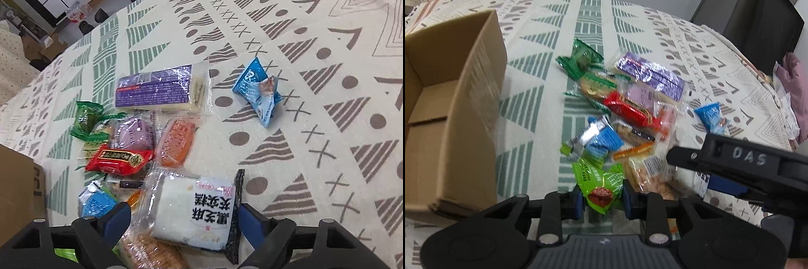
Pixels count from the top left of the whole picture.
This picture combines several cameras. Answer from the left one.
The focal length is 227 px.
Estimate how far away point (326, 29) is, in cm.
19.2
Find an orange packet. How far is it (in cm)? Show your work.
Pixel: (177, 141)
Edges: (162, 135), (190, 147)
Apparent size = sqrt((190 - 162)**2 + (147 - 135)**2) = 30 px
Real size ~ 2.9 cm
Distance = focal length * real size / apparent size = 227 * 2.9 / 30 = 21.9 cm
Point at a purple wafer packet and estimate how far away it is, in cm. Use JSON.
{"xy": [159, 90], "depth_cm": 23.4}
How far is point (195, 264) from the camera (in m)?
0.159
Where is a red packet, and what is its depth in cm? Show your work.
Pixel: (119, 160)
Edges: (117, 175), (120, 149)
Apparent size = sqrt((120 - 117)**2 + (175 - 149)**2) = 26 px
Real size ~ 2.5 cm
Distance = focal length * real size / apparent size = 227 * 2.5 / 26 = 21.8 cm
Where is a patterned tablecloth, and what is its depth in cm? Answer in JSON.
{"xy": [329, 149], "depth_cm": 14.9}
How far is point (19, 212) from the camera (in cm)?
21.4
